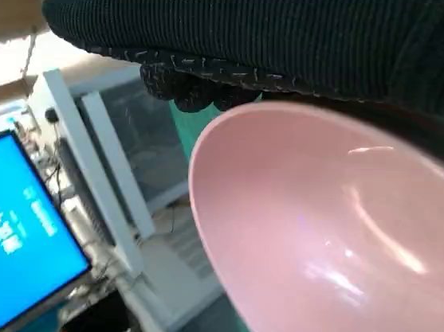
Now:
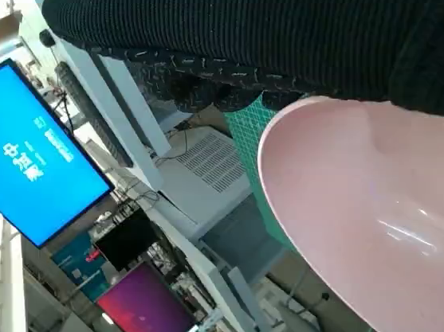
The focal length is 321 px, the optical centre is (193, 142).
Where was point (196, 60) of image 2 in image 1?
on the gripper
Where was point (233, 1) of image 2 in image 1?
on the gripper
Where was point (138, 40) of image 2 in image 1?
on the gripper
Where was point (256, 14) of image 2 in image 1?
on the gripper
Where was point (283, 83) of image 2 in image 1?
on the gripper
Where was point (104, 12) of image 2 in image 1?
on the gripper
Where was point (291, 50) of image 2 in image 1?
on the gripper
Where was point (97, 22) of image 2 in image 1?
on the gripper
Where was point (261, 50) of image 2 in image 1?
on the gripper
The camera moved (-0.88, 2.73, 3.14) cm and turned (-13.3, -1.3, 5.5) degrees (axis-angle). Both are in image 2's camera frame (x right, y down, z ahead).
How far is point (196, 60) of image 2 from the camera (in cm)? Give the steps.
In image 1: it moves with the camera, so can't triangulate
Depth by eye ≈ 7.3 cm
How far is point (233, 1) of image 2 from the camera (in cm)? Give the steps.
In image 1: it moves with the camera, so can't triangulate
Depth by eye ≈ 6.2 cm
